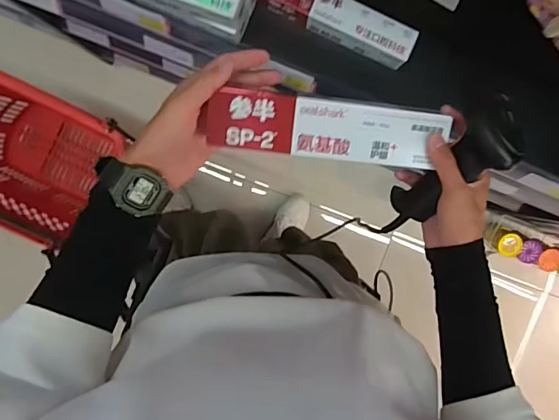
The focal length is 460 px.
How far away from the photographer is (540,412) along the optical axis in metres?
1.573

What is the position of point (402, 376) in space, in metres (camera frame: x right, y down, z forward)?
(0.114, 0.151, 0.415)

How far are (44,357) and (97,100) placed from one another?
4.321 feet

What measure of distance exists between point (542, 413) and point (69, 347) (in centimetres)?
170.3

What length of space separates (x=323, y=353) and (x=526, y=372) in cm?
162.3

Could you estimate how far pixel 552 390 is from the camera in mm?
1527

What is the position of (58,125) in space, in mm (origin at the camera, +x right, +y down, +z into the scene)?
(-615, -242, 1382)

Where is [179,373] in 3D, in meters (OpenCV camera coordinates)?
(-0.071, 0.121, 0.359)

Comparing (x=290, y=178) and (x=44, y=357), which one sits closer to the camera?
(x=44, y=357)

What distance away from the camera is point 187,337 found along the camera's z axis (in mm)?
427

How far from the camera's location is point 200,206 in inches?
55.70

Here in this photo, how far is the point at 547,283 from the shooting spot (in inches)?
67.88

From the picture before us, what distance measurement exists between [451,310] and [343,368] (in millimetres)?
181

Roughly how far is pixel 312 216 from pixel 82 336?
3.424 feet

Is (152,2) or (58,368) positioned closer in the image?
(58,368)

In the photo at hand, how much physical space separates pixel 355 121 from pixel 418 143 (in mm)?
66

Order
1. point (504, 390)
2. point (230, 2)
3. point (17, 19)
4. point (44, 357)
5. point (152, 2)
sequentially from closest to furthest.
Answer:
point (44, 357) → point (504, 390) → point (230, 2) → point (152, 2) → point (17, 19)

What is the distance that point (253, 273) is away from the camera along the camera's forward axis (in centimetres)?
52.6

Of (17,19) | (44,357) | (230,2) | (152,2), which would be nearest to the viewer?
(44,357)

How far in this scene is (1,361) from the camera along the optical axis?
393 millimetres

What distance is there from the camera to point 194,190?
141.0 cm

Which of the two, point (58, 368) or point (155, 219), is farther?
point (155, 219)

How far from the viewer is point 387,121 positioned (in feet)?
1.389
